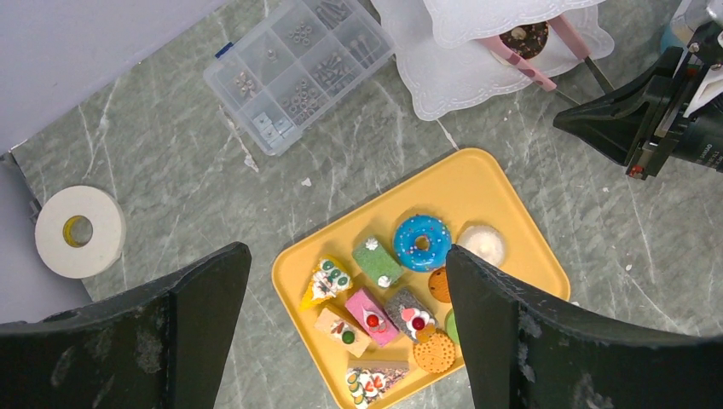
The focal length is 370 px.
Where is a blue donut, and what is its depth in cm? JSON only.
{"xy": [423, 226], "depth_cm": 42.3}
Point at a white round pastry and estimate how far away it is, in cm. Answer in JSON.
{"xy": [480, 239], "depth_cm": 41.8}
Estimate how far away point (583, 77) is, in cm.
45.0
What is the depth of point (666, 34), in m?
0.431
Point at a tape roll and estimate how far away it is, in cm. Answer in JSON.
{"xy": [76, 259], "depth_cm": 47.6}
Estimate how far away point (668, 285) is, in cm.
42.5
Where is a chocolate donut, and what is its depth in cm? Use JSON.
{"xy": [525, 38], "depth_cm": 42.9}
